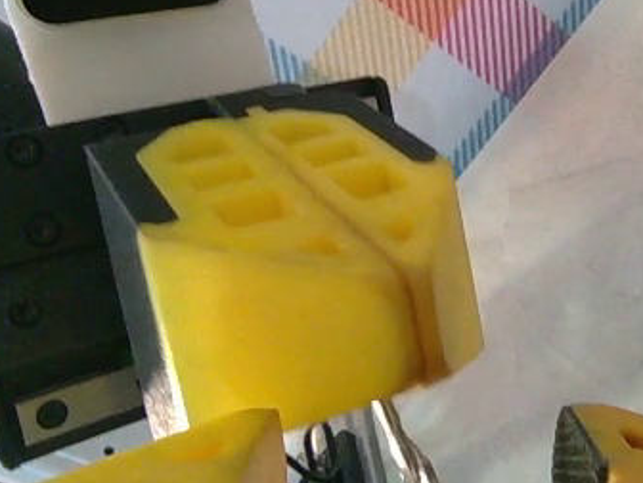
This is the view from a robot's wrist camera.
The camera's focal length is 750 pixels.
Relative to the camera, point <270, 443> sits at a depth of 0.090 metres.
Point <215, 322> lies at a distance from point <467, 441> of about 0.423 metres.
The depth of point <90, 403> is 0.163 metres.
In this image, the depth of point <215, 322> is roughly 0.101 metres.
